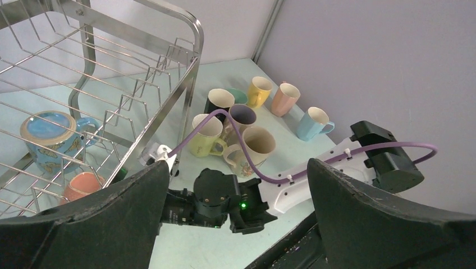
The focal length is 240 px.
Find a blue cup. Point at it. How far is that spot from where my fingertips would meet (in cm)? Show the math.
Where the fingertips would meet: at (236, 164), depth ≈ 14.9 cm
Blue cup: at (314, 120), depth ≈ 80.5 cm
Ahead = object depth - fingertip depth = 80.5 - 14.9 = 65.6 cm
Right of the fingertips ≈ 25.3 cm
Down from the fingertips ≈ -6.7 cm
Distance = sqrt(ahead^2 + right^2 + down^2) = sqrt(65.6^2 + 25.3^2 + (-6.7)^2) = 70.6 cm
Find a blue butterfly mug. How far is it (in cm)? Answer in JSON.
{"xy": [55, 137], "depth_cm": 43.5}
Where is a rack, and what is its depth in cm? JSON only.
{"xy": [70, 45], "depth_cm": 65.7}
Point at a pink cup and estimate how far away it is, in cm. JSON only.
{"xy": [83, 185], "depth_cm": 39.6}
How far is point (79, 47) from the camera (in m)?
0.677
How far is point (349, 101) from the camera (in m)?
0.900
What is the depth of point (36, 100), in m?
0.652
